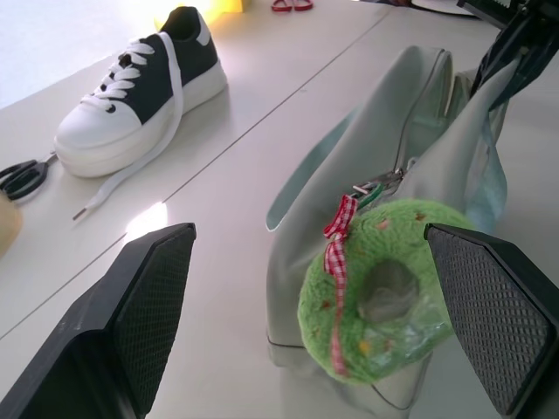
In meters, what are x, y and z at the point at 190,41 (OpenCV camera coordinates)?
(-0.108, -0.206, 0.410)

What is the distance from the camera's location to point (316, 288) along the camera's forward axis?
0.126 meters

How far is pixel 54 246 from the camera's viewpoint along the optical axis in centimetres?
33.0

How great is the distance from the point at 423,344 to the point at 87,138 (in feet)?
1.213

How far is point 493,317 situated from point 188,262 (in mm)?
75

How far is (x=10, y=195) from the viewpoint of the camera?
0.374 metres

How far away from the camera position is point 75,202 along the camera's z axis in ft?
1.204

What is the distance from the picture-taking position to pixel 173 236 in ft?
0.278

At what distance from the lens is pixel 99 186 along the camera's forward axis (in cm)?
37.9

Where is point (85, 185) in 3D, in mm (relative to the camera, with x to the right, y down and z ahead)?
(-218, -30, 382)

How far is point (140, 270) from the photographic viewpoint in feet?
0.225

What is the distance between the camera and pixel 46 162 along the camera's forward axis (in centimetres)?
40.6

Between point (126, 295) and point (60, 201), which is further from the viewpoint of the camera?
point (60, 201)

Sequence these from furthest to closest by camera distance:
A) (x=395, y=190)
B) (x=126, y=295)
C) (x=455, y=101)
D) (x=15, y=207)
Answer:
(x=15, y=207), (x=455, y=101), (x=395, y=190), (x=126, y=295)

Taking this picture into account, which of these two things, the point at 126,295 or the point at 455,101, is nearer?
the point at 126,295

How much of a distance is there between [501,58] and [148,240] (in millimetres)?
258

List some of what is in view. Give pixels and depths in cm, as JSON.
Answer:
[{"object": "green plush keychain", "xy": [397, 229], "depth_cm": 12.1}]

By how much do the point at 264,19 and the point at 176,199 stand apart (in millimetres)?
488
